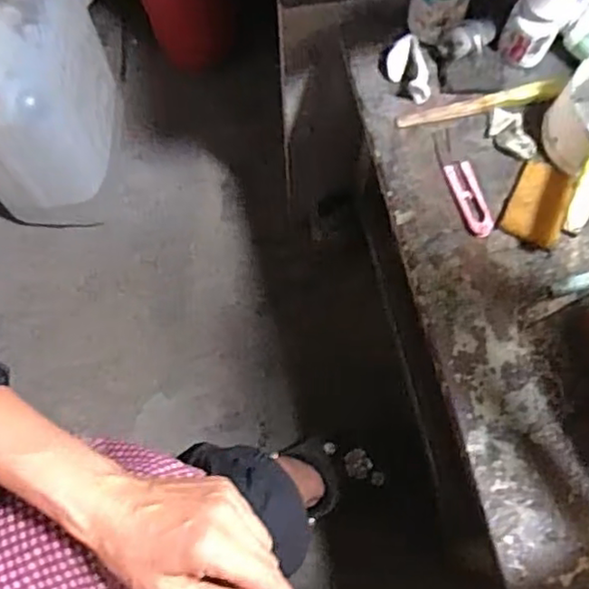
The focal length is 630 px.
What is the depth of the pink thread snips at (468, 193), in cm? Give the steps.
Endpoints: (443, 136), (485, 238)
True span ≈ 9.4 cm
Span in the image = sqrt((485 - 443)^2 + (238 - 136)^2) = 110 px
Depth = focal length * true span / span in the image = 630 * 9.4 / 110 = 53.8 cm
